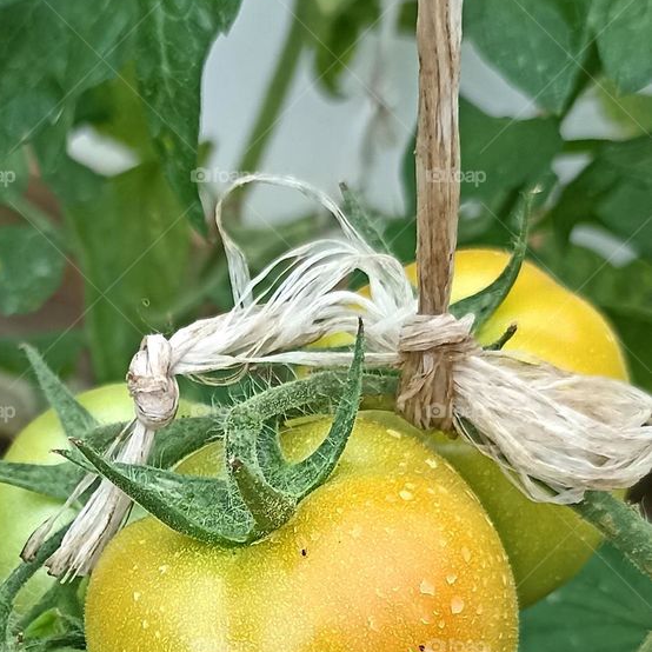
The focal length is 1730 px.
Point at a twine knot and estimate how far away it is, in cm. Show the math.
Location: (431, 368)
Opposite edges: (421, 430), (441, 313)
Apparent size = √((441 − 421)² + (430 − 313)²) = 119 px
Real size ≈ 2.0 cm
Distance = focal length × real size / apparent size = 1730 × 2.0 / 119 = 29.1 cm
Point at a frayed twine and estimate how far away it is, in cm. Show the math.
Location: (308, 311)
Opposite edges: (133, 361), (647, 397)
Apparent size = √((647 − 133)² + (397 − 361)²) = 515 px
Real size ≈ 8.5 cm
Distance = focal length × real size / apparent size = 1730 × 8.5 / 515 = 28.6 cm
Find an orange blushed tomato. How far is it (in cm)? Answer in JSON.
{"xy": [312, 643], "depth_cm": 26.3}
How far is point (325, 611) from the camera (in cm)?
26.3
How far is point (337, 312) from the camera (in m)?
0.296
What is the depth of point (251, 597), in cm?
26.6
